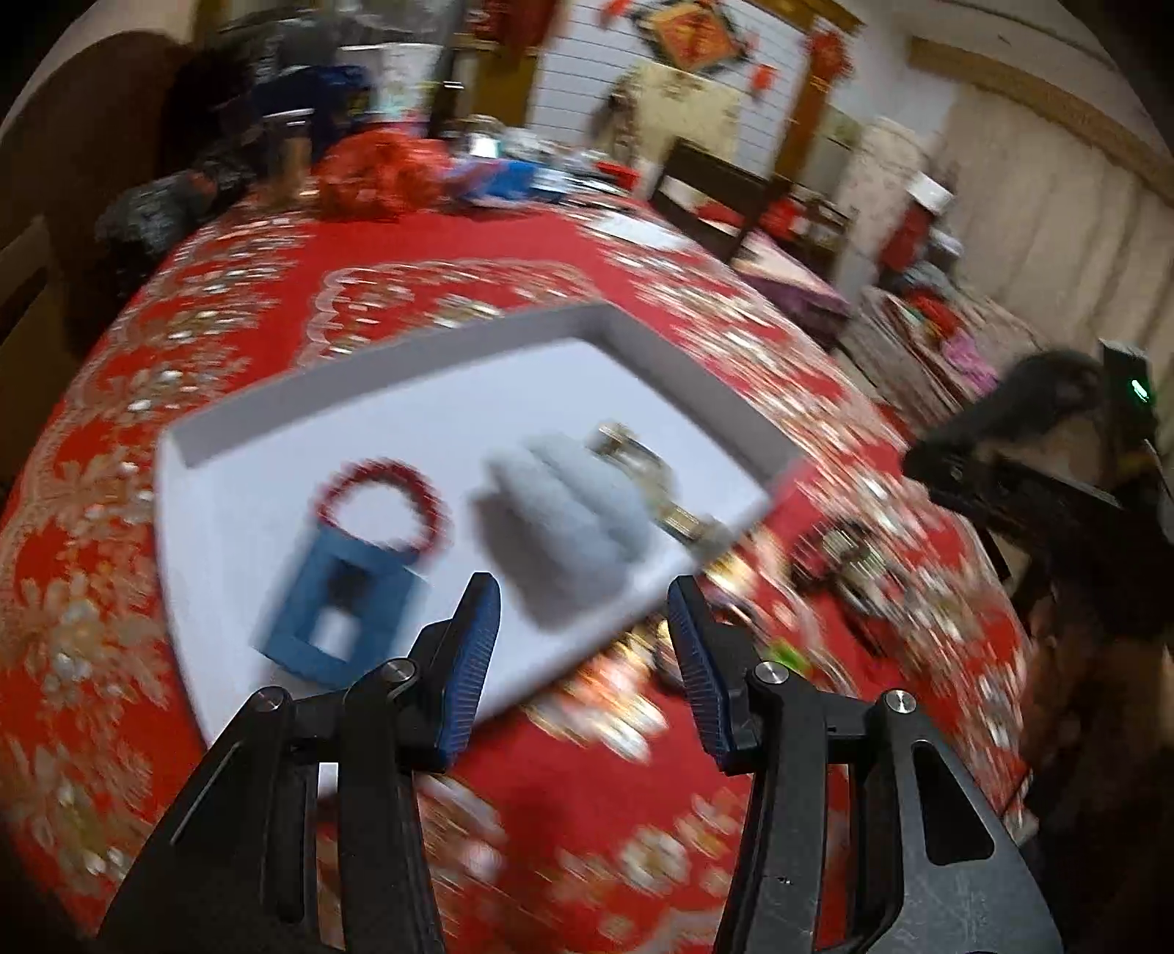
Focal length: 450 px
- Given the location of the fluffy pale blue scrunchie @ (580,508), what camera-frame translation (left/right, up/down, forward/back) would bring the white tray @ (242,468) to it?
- 19.8 cm right, 1.9 cm down, 1.5 cm back.
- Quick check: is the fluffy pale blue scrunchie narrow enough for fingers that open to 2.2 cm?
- No.
